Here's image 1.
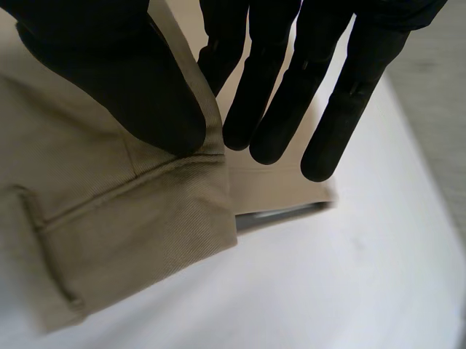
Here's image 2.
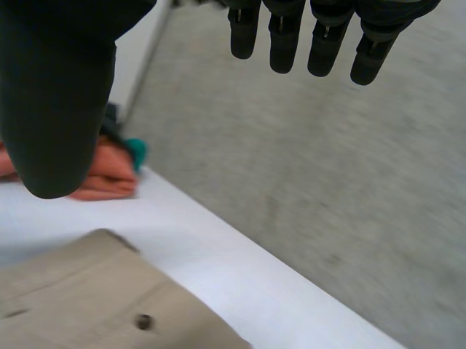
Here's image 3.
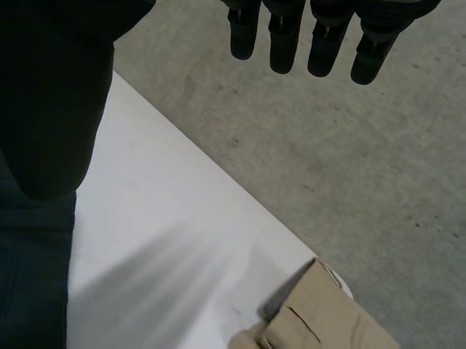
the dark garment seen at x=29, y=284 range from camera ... 21.4cm
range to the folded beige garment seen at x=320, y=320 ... 34.6cm
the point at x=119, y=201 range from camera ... 36.1cm
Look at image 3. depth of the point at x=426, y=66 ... 57.6cm
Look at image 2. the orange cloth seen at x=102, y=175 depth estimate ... 56.3cm
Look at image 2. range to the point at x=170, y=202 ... 72.0cm
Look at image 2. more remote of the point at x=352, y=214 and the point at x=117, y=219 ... The point at x=352, y=214
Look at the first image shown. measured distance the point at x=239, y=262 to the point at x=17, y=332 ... 14.9cm
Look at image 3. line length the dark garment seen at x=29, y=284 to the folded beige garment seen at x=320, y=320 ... 30.8cm
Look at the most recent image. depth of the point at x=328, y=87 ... 63.5cm
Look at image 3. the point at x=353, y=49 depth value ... 60.8cm
